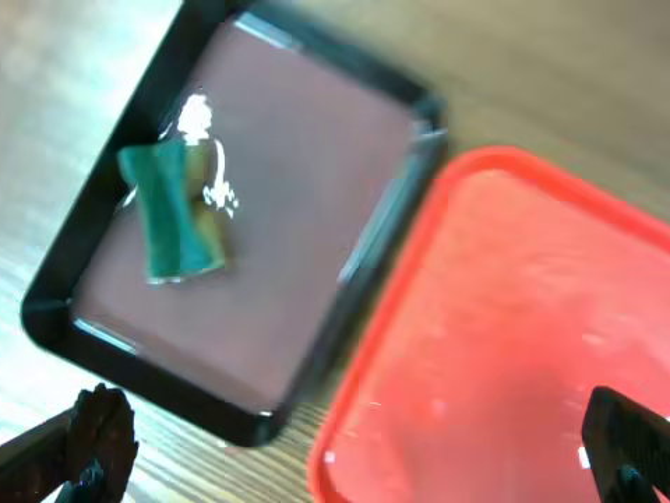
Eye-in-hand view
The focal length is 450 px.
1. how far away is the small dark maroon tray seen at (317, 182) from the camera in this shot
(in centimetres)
Around 32.6 cm.
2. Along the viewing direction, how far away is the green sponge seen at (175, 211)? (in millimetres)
That's 304 mm.
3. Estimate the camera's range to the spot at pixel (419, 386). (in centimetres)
The depth is 33.0 cm.
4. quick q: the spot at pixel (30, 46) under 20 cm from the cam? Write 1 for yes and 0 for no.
0
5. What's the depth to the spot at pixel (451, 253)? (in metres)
Somewhere near 0.326 m.
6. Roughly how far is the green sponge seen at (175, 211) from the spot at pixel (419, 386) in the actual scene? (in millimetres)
Best guess: 210 mm.
